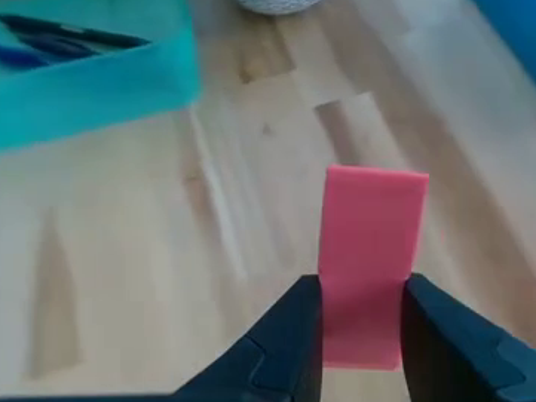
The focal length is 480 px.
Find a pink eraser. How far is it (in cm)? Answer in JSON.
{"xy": [374, 198], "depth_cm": 9.4}
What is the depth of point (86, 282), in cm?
29.6
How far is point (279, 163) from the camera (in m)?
0.335
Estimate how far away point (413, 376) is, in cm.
9.1
